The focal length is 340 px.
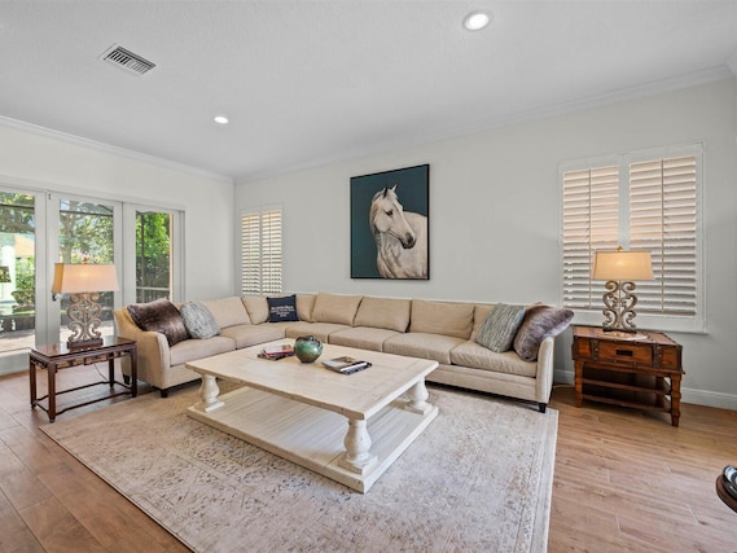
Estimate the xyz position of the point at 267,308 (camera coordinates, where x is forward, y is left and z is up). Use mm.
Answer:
(4851, 1461, -463)

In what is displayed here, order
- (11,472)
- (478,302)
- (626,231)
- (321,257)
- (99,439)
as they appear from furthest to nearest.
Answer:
1. (321,257)
2. (478,302)
3. (626,231)
4. (99,439)
5. (11,472)

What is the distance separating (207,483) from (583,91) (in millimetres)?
4257

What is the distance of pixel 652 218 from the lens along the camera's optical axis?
3183mm

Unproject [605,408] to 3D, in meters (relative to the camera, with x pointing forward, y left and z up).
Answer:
(3.01, -1.99, -1.11)

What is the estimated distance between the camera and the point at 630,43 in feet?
8.47

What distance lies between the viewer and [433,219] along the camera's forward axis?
4255 mm

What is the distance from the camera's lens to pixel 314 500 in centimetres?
174

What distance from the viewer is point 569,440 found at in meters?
2.46

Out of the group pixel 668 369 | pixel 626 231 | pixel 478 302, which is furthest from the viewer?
pixel 478 302

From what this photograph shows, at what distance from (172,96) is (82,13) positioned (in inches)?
41.1

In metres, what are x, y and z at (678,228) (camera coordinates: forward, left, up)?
(3.10, -2.66, 0.41)

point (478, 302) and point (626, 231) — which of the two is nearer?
point (626, 231)

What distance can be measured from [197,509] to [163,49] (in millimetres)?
2997

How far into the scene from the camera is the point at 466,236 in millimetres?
4049

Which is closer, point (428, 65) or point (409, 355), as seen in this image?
point (428, 65)

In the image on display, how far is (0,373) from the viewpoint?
357 cm

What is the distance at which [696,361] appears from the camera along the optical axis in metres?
3.10

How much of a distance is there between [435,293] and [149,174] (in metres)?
4.39

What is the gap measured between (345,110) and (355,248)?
1831 mm

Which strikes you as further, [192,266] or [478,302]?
[192,266]

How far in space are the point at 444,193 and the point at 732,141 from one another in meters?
2.38

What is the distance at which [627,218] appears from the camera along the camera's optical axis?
3.27 m
